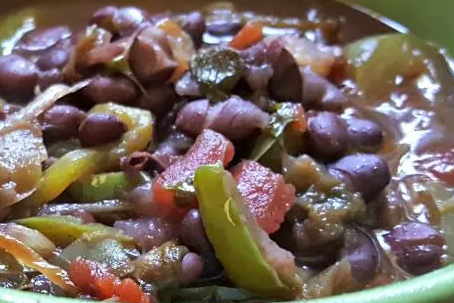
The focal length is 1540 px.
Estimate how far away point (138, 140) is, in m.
0.326
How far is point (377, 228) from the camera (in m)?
0.320
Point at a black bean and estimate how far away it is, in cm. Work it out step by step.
Location: (363, 173)
Endpoints: (332, 163), (388, 183)
Span in the image = √((388 − 332)² + (183 − 163)²) = 59 px
Real span ≈ 1.2 cm
Depth = focal length × real span / span in the image = 1540 × 1.2 / 59 = 31.3 cm
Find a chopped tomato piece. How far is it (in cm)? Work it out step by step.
Location: (105, 283)
Endpoints: (69, 269), (151, 301)
Span in the image = √((151 − 69)² + (301 − 269)²) = 88 px
Real span ≈ 1.7 cm
Depth = focal length × real span / span in the image = 1540 × 1.7 / 88 = 29.8 cm
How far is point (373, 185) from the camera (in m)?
0.319
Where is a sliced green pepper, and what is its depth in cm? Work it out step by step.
Location: (242, 237)
Endpoints: (196, 169), (281, 296)
Span in the image = √((281 − 196)² + (296 − 169)²) = 153 px
Real span ≈ 2.9 cm
Depth = focal length × real span / span in the image = 1540 × 2.9 / 153 = 29.2 cm
